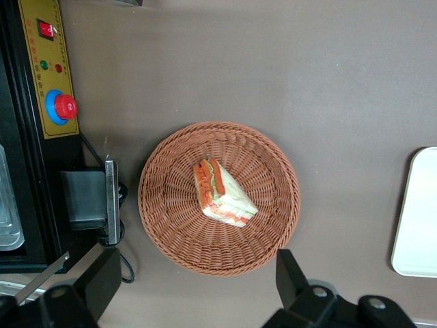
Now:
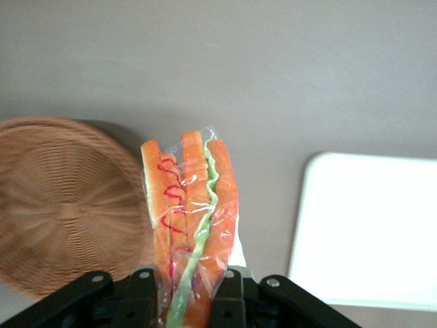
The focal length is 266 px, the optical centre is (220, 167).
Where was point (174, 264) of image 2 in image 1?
moved
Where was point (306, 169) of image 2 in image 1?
[409, 163]
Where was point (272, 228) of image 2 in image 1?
[377, 213]
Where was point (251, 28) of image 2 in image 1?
[369, 52]
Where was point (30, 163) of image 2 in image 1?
[189, 159]
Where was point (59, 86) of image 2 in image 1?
[215, 99]
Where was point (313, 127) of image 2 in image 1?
[415, 128]
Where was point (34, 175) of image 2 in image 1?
[191, 169]
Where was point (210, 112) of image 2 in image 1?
[332, 117]
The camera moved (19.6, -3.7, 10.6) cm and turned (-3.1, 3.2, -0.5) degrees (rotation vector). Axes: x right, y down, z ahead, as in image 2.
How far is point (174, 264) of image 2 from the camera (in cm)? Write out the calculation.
In image 1: it moved, so can't triangulate
Depth ≈ 12.0 cm
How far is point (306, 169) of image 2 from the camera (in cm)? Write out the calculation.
In image 1: (409, 163)
Lens distortion: small
Without the rotation = (409, 163) rotated by (3.1, -3.2, 0.5) degrees = (388, 151)
Parallax in x = 388 - 306 = 82 px
Pixels from centre = 388 - 220 = 168 px
Depth = (focal length × move right - pixels from centre × move ahead) / parallax = (266 × 19.6 - 168 × 10.6) / 82 = (5213.6 - 1780.8) / 82 = 3432.8 / 82 = 41.9 cm
